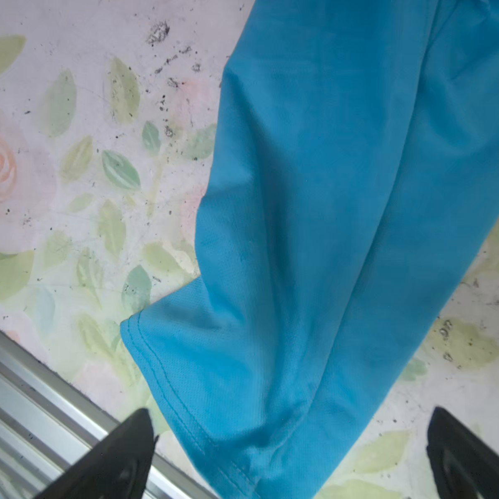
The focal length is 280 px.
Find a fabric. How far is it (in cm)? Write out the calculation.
Location: (387, 106)
Edges: (213, 160), (462, 274)
Apparent size = √((462 − 213)² + (274 − 160)²) = 274 px
Actual size ≈ 17.6 cm
Distance from the camera = focal length × actual size / apparent size = 280 × 17.6 / 274 = 18.0 cm
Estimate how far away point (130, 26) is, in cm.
20.1
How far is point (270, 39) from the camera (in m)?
0.182
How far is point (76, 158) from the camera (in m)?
0.208
